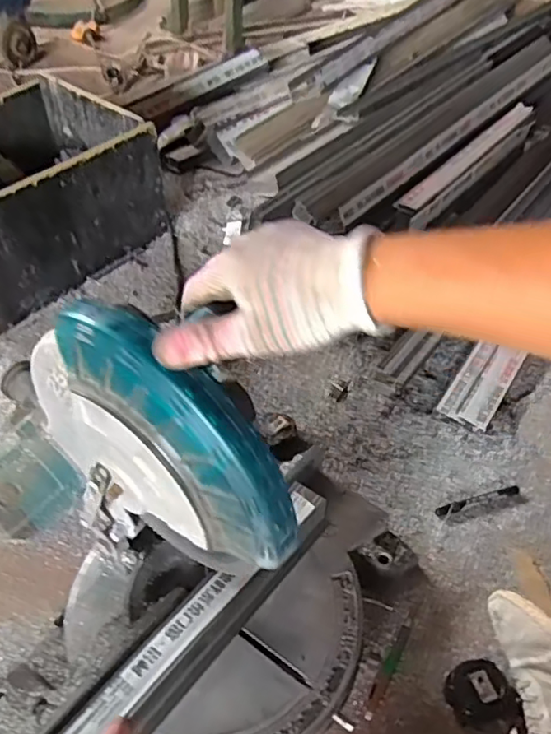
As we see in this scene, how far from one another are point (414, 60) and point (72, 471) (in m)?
1.53

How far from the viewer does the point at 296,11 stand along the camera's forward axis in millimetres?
2122

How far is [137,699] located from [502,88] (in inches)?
61.41

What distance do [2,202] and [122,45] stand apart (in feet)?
4.18

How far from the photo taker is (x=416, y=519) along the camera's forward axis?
0.83 metres

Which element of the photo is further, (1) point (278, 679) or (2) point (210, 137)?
(2) point (210, 137)

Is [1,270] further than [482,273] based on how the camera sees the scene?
Yes

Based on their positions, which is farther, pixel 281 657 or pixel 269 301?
pixel 281 657

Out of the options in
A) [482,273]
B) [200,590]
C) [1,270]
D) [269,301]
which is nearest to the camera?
[482,273]

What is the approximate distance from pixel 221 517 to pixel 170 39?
1837 mm

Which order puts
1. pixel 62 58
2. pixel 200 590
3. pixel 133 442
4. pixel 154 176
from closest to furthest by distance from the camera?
1. pixel 133 442
2. pixel 200 590
3. pixel 154 176
4. pixel 62 58

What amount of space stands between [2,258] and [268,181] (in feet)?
1.73

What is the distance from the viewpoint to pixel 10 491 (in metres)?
0.57

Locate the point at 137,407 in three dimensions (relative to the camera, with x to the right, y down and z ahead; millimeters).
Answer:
(-96, 29, 416)

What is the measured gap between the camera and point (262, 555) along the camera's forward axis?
17.03 inches

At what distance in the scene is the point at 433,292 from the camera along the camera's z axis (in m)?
0.36

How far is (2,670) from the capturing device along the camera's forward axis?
26.30 inches

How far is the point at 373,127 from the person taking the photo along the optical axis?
138.2cm

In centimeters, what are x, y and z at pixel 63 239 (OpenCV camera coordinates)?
(-38.3, -22.2, 112.7)

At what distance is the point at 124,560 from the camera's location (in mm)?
638

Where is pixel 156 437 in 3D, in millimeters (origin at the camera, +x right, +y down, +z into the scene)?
(-82, 50, 415)

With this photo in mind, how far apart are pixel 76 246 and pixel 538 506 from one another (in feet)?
2.96

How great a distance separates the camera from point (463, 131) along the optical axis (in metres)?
1.41
